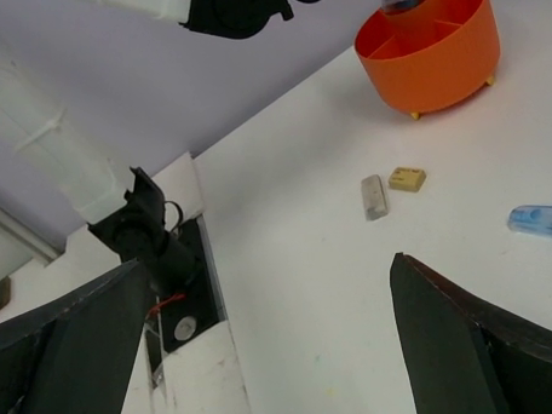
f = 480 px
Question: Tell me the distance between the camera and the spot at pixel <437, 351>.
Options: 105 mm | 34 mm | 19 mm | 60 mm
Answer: 105 mm

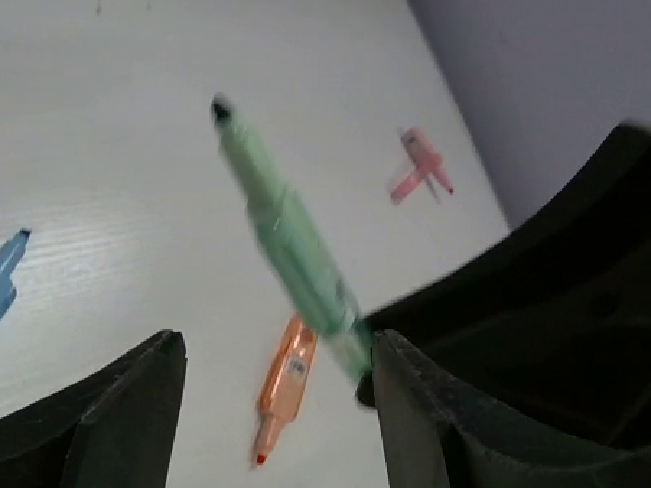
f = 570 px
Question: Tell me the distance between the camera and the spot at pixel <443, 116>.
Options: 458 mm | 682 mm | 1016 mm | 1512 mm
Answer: 682 mm

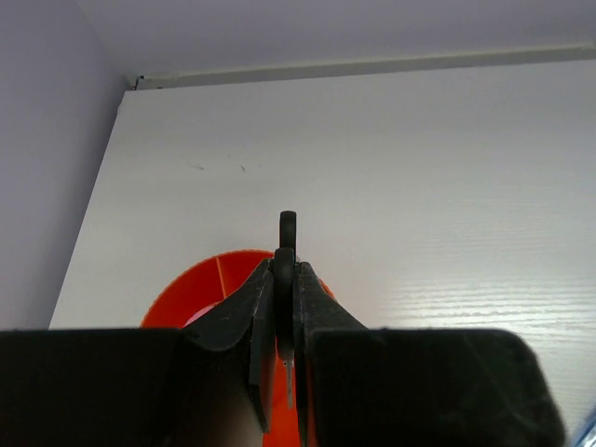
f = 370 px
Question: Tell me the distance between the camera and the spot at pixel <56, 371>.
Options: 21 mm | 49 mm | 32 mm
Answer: 32 mm

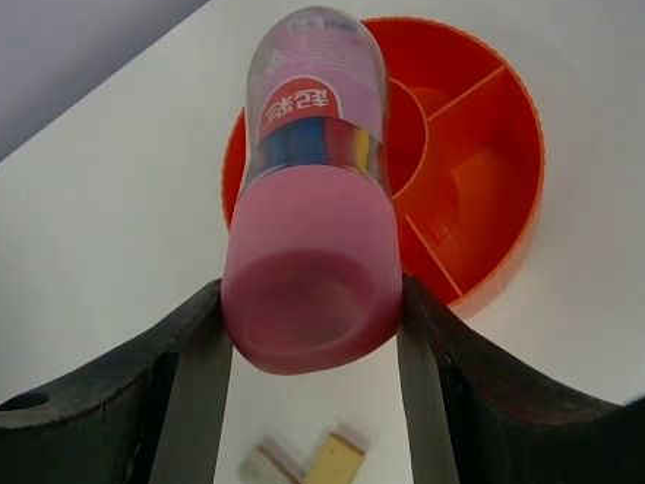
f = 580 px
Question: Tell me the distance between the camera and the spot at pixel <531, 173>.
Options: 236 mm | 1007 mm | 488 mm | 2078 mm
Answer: 236 mm

